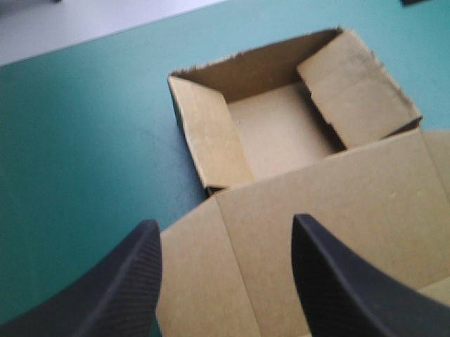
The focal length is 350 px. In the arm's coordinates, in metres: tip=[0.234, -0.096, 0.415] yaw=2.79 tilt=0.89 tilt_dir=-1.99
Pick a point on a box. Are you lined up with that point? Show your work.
Box: pixel (294, 133)
Going straight down, the gripper lands at: (204, 323)
Error right in the image ≈ 0.142 m
Error up in the image ≈ 0.262 m
Image right, in the arm's axes = (cos(yaw), sin(yaw)) = (cos(2.79), sin(2.79)) = (-0.939, 0.344)
Image up, in the arm's axes = (-sin(yaw), cos(yaw)) = (-0.344, -0.939)
Move = error right × image right + error up × image up = 0.142 × (-0.939, 0.344) + 0.262 × (-0.344, -0.939) = (-0.223, -0.197) m
New position = tip + move = (0.234, -0.096) + (-0.223, -0.197) = (0.011, -0.293) m
Distance to move = √((-0.223)² + (-0.197)²) = 0.298 m
Lined up (within 0.02 m)? 0.298 ≥ 0.02, so no
